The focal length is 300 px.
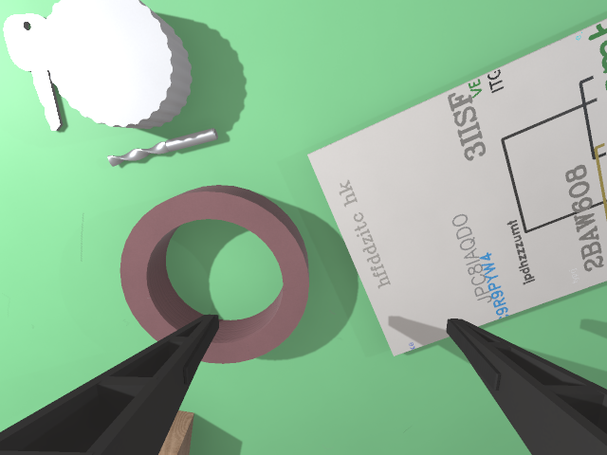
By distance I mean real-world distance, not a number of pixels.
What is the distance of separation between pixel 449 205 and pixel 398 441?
0.608ft

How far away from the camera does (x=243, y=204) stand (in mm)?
156

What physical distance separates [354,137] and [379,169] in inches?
0.86

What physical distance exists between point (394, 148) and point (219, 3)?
11.5 centimetres

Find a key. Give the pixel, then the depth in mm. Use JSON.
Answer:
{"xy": [33, 60], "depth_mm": 157}

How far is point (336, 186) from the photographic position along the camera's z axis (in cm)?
16.7

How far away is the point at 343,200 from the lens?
0.169 meters

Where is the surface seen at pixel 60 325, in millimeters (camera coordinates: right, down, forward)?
(-164, 66, 204)

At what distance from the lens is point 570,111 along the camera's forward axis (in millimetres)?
155

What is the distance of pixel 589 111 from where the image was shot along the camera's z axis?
155 mm

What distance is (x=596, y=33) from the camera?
14.6 cm

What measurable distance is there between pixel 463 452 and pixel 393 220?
0.658ft

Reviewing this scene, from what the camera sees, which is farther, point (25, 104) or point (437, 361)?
point (437, 361)

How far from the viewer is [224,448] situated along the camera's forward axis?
0.766 feet

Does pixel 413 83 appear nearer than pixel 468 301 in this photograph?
Yes

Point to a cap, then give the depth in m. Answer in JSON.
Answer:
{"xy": [117, 62], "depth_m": 0.137}

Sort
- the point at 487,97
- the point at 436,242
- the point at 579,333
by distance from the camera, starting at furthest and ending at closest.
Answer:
the point at 579,333
the point at 436,242
the point at 487,97

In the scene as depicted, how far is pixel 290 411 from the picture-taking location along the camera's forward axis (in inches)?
8.78

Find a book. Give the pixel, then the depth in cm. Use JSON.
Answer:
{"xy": [479, 193], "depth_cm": 16.8}

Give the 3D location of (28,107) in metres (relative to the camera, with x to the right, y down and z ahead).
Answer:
(-0.151, -0.066, 0.166)
